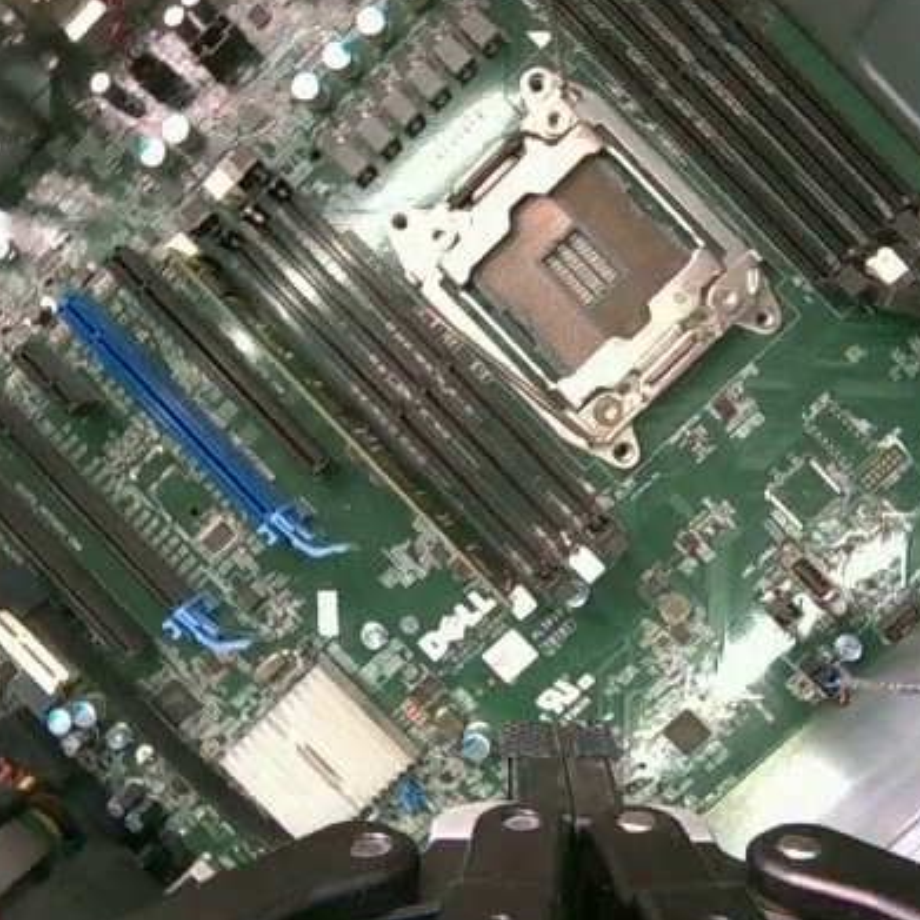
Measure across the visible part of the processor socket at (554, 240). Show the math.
True size ~ 8.3 cm
Endpoints: (480, 167), (685, 368)
Size in pixels = sqrt((685 - 480)**2 + (368 - 167)**2) = 287 px
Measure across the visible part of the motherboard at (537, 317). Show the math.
True size ~ 31.2 cm
Endpoints: (86, 763), (815, 45)
Size in pixels = sqrt((815 - 86)**2 + (763 - 45)**2) = 1023 px
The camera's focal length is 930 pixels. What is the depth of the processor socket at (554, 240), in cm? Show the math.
Depth = focal length * true size / size in pixels = 930 * 8.3 / 287 = 26.9 cm
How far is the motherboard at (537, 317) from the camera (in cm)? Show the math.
Depth = focal length * true size / size in pixels = 930 * 31.2 / 1023 = 28.4 cm
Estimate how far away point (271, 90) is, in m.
0.276
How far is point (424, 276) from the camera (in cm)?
27.4
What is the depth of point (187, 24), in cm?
26.7
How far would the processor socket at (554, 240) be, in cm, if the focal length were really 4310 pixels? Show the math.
Depth = focal length * true size / size in pixels = 4310 * 8.3 / 287 = 124.6 cm
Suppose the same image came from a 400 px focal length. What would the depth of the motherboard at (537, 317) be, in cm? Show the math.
Depth = focal length * true size / size in pixels = 400 * 31.2 / 1023 = 12.2 cm
